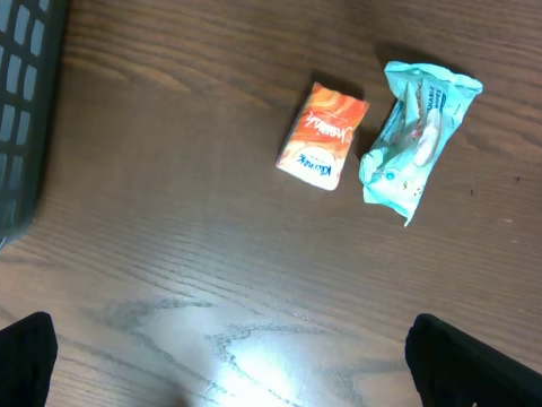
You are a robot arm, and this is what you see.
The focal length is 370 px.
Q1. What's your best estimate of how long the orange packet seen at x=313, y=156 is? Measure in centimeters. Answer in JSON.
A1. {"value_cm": 7.2}

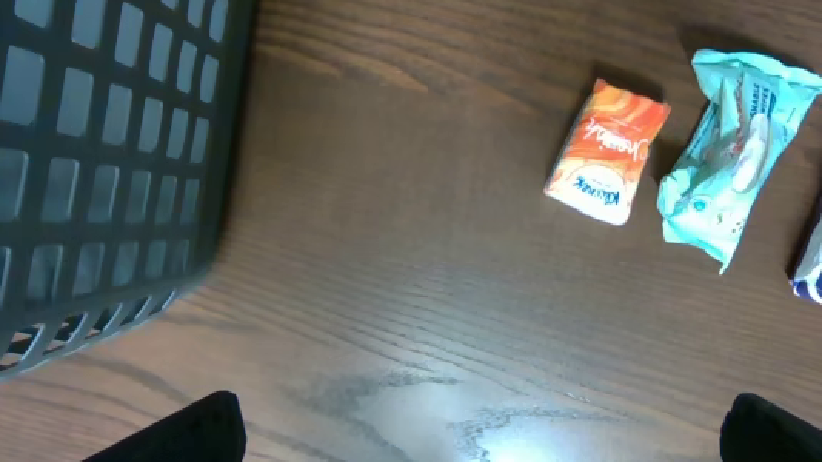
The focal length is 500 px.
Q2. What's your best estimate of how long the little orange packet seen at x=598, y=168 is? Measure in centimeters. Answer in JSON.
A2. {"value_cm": 7.2}

